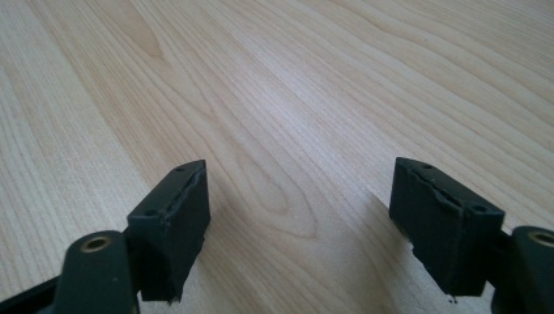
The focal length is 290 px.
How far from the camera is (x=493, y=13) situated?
166 mm

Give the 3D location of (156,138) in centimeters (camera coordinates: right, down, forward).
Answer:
(-5.2, -0.8, 12.3)

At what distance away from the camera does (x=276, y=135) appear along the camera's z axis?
0.408 feet

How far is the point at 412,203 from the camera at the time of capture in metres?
0.08

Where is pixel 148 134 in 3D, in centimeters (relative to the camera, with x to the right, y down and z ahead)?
(-5.6, -1.0, 12.5)

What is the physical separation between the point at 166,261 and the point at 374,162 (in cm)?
8.7

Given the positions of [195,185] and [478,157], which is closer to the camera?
[195,185]

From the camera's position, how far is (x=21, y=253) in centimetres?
9.9

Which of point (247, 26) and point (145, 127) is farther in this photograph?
point (247, 26)

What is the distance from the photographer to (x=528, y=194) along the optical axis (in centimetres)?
11.0

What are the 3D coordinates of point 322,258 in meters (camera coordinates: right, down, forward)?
(0.016, 0.035, 0.099)

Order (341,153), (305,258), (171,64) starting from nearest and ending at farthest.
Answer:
(305,258) < (341,153) < (171,64)

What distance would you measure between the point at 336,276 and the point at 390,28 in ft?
0.45

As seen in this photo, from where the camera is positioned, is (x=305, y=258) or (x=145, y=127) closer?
(x=305, y=258)

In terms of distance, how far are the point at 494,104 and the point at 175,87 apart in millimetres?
152

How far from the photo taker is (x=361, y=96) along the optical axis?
13.5 cm

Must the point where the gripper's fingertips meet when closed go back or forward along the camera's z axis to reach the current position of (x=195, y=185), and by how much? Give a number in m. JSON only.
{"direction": "back", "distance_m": 0.033}

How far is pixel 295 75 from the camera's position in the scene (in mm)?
142

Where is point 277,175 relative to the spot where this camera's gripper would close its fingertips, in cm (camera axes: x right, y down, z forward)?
(-0.8, 0.1, 0.2)

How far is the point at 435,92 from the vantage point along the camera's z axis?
136mm

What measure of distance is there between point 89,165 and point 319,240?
3.85 inches

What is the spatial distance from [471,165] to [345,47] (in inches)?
3.28

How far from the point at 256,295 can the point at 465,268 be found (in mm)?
61

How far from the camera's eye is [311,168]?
11.6 cm

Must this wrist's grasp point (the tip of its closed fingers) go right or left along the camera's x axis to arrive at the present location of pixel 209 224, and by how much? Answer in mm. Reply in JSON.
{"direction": "left", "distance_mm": 33}

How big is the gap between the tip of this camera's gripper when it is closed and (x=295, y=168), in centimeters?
0.4

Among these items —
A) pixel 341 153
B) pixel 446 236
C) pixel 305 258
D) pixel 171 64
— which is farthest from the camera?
pixel 171 64
